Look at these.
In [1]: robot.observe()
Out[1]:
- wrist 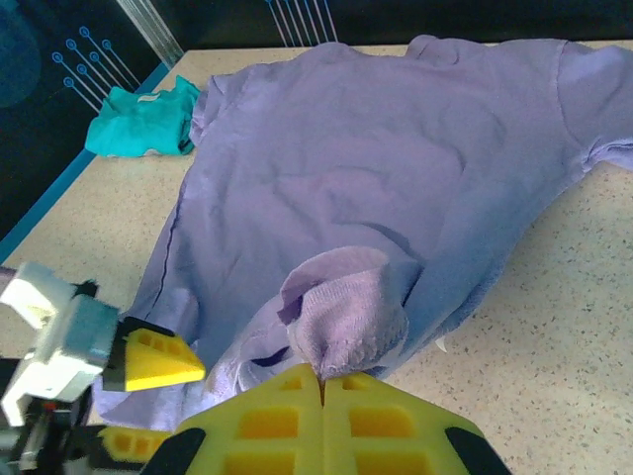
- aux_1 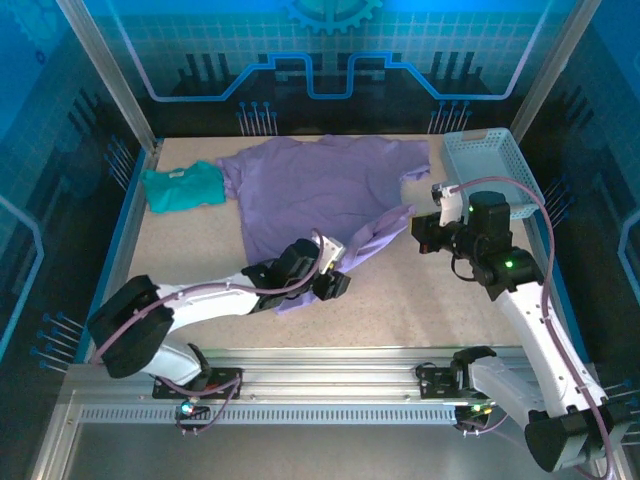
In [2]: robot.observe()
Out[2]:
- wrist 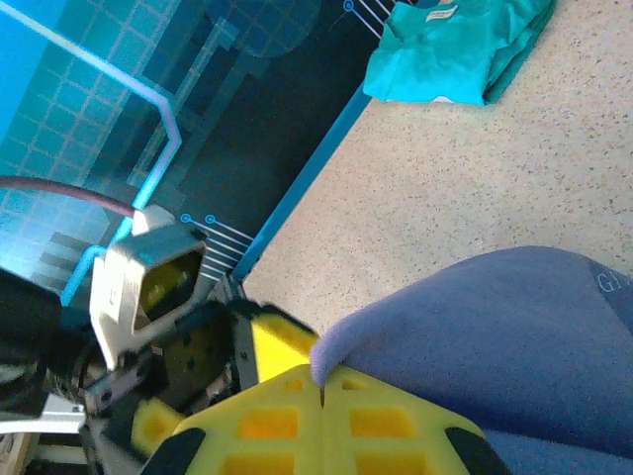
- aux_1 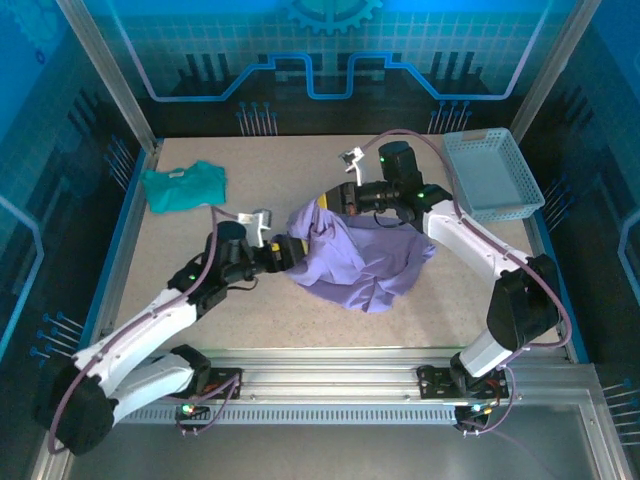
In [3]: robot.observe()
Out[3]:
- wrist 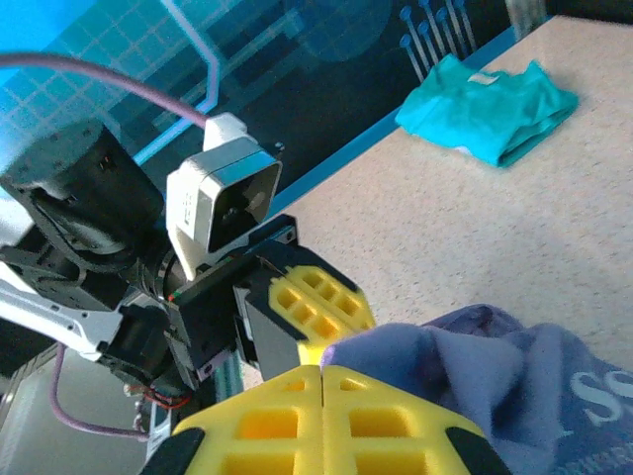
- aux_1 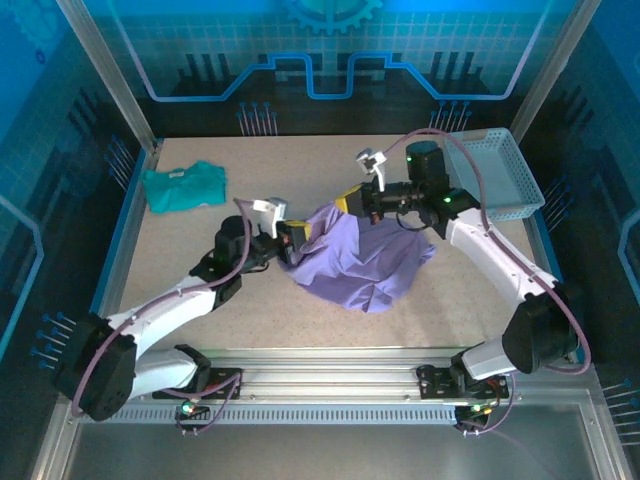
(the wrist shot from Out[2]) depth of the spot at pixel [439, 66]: 44.9 centimetres
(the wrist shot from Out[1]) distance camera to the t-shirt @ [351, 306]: 9.6 centimetres
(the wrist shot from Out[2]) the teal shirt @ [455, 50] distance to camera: 43.6 centimetres
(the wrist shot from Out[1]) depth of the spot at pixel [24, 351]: 50.4 centimetres
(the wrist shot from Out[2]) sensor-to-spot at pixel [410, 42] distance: 50.8 centimetres
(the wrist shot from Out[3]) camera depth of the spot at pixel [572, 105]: 47.5 centimetres
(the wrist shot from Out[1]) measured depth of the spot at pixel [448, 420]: 6.5 centimetres
